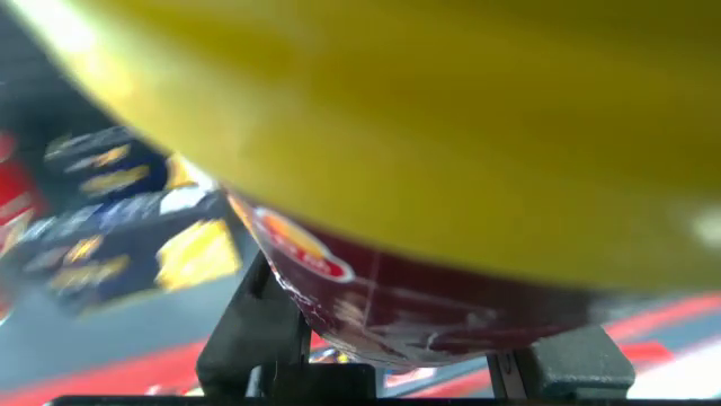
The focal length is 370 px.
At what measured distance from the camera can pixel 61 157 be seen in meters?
0.358

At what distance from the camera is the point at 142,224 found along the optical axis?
0.299 metres

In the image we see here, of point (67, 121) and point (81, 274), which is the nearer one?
point (81, 274)

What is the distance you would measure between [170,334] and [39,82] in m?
0.299

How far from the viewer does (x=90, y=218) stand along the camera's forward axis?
29.9 cm

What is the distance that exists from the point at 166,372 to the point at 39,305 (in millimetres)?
144

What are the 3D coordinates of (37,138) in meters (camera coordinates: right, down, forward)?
(-0.369, -0.079, 0.426)

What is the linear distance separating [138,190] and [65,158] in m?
0.068

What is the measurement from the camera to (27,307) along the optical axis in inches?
13.88

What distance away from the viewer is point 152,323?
344 mm

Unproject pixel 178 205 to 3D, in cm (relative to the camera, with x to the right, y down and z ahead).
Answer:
(-15.1, -0.1, 31.0)

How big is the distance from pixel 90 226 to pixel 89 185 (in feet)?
0.370

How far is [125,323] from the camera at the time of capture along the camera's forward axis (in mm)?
344

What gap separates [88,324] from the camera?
0.343 meters

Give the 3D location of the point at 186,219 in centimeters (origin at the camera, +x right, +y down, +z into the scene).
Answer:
(-14.4, 1.0, 30.9)

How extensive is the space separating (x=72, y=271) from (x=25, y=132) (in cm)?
22.5

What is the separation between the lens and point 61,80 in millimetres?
397

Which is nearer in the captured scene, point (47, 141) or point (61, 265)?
point (61, 265)

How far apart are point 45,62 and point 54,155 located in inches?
4.08

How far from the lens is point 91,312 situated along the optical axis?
1.123 feet
